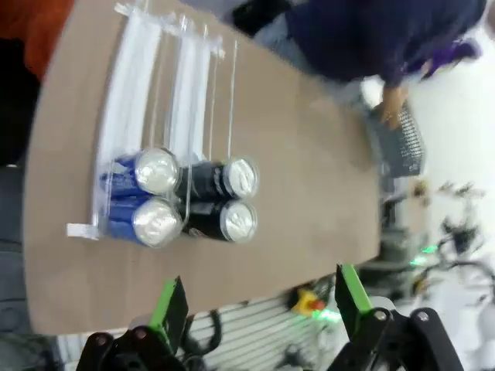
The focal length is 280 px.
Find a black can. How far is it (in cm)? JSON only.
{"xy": [224, 220], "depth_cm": 33.7}
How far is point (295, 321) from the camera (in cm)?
88.1
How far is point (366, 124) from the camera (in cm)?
107.4
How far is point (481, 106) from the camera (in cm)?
306.2
